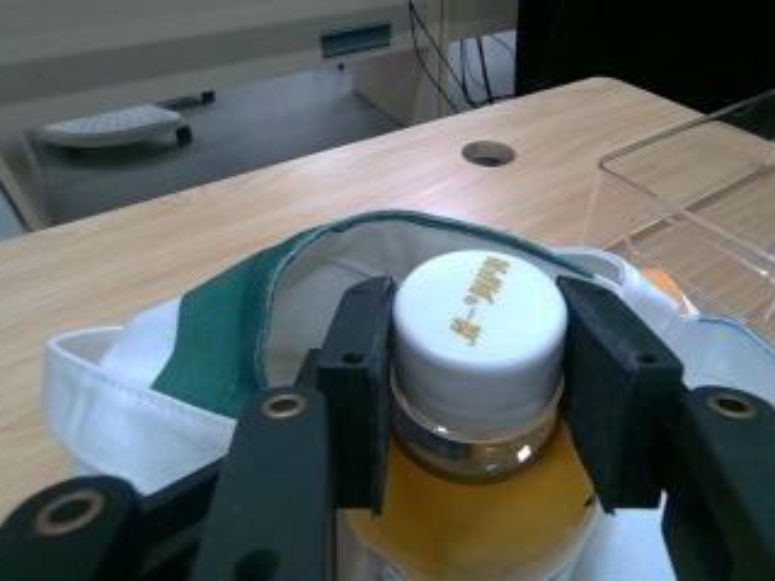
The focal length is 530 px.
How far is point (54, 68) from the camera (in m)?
1.124
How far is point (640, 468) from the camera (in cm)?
7.4
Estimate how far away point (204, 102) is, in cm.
200.6
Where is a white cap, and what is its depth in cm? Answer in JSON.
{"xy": [480, 318], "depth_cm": 8.5}
